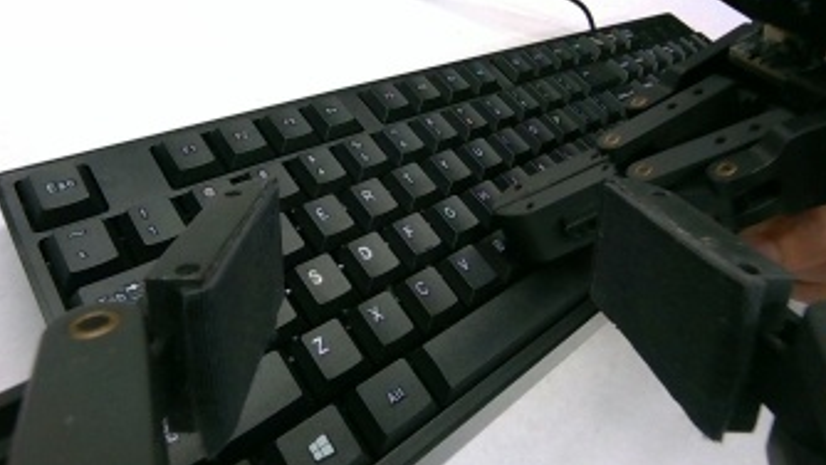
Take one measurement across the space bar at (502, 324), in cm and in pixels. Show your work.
Actual size ≈ 1.6 cm
Endpoints: (487, 304), (520, 347)
Size in pixels = √((520 - 487)² + (347 - 304)²) = 54 px
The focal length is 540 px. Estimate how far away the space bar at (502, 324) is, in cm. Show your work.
Depth = focal length · actual size / size in pixels = 540 · 1.6 / 54 = 16.0 cm
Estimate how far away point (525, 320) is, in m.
0.173
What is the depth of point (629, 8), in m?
0.435
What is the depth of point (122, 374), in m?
0.062
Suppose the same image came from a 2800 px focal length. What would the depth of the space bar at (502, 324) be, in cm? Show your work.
Depth = focal length · actual size / size in pixels = 2800 · 1.6 / 54 = 83.0 cm
